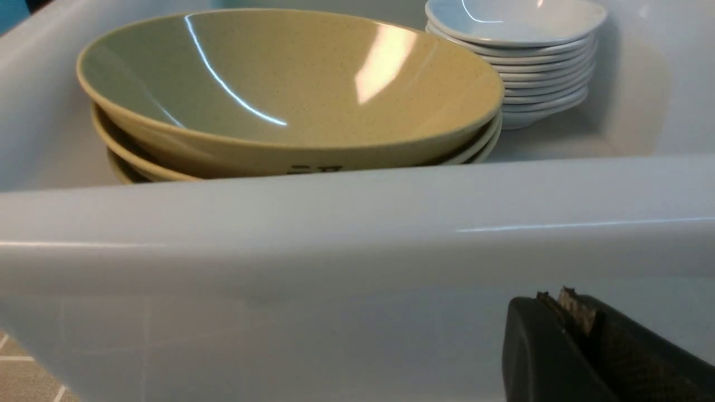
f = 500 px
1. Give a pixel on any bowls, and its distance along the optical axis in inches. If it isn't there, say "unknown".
(290, 89), 14in
